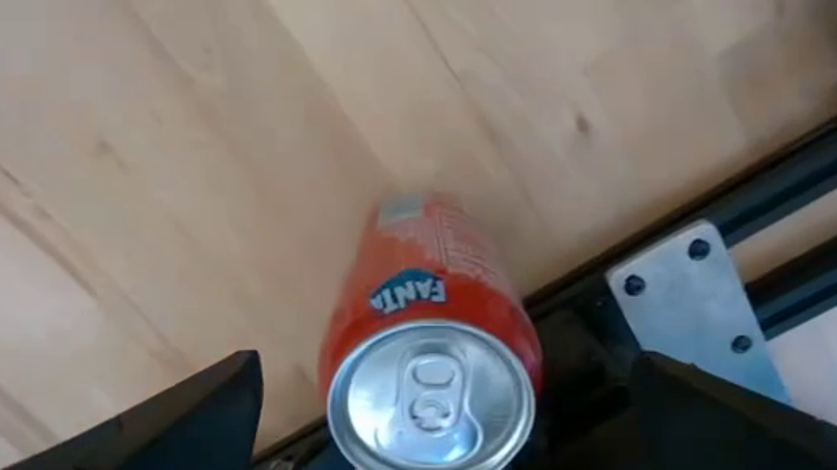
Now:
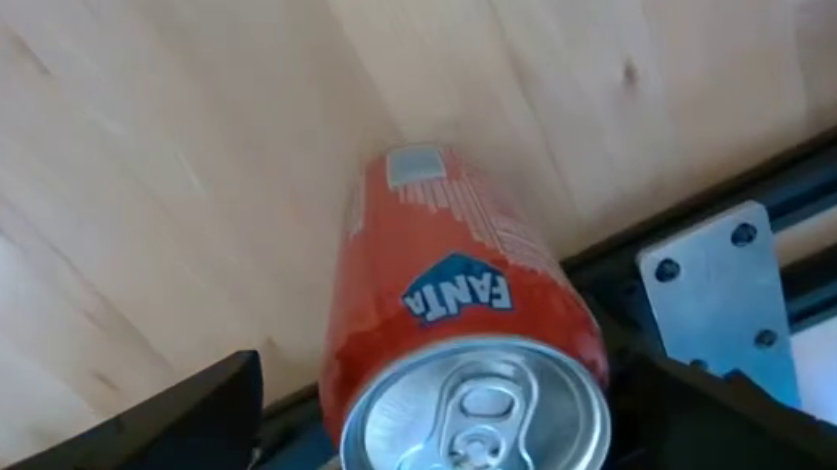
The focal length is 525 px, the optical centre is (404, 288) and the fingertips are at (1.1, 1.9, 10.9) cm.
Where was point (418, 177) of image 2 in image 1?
[401, 217]
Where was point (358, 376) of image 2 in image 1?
[338, 358]
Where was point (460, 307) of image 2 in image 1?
[408, 302]
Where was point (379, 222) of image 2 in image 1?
[369, 256]
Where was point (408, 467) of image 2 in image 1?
[383, 431]
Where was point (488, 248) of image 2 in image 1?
[435, 262]
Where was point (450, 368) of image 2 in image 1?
[403, 347]
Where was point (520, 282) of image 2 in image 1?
[454, 284]
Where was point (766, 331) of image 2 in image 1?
[740, 337]
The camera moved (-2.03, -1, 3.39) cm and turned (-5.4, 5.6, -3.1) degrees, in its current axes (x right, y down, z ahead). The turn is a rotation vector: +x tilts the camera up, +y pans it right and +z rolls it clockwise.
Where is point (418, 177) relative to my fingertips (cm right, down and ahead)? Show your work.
Match in image 1: (401, 217)
Lens distortion: small
With the camera's turn undone = (401, 217) rotated by (5.4, -5.6, 3.1) degrees = (354, 164)
Parallax in x = 354 - 418 = -64 px
Pixels from centre = 354 - 404 = -50 px
Depth = (focal length * move right - pixels from centre * move ahead) / parallax = (525 * (-2.03) - (-50) * 3.39) / (-64) = (-1065.75 - (-169.5)) / (-64) = -896.25 / (-64) = 14.0 cm
Right of the camera = (x - centre x) * depth / focal length = (418 - 404) * 14.0 / 525 = 0.4 cm
Down from the camera = (y - centre y) * depth / focal length = (177 - 288) * 14.0 / 525 = -3.0 cm
Offset = (right, down, depth) - fingertips = (0.4, -3.0, 14.0) - (1.1, 1.9, 10.9) = (-0.7, -4.9, 3.1) cm
Between the fingers? no
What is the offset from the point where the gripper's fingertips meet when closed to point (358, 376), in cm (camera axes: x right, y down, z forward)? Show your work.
Match in image 1: (338, 358)
Lens distortion: small
With the camera's turn undone = (338, 358) rotated by (5.4, -5.6, 3.1) degrees = (283, 304)
Parallax in x = 283 - 358 = -75 px
Pixels from centre = 283 - 404 = -121 px
Depth = (focal length * move right - pixels from centre * move ahead) / parallax = (525 * (-2.03) - (-121) * 3.39) / (-75) = (-1065.75 - (-410.19)) / (-75) = -655.56 / (-75) = 8.7 cm
Right of the camera = (x - centre x) * depth / focal length = (358 - 404) * 8.7 / 525 = -0.8 cm
Down from the camera = (y - centre y) * depth / focal length = (376 - 288) * 8.7 / 525 = 1.5 cm
Offset = (right, down, depth) - fingertips = (-0.8, 1.5, 8.7) - (1.1, 1.9, 10.9) = (-1.9, -0.4, -2.2) cm
Between the fingers? maybe
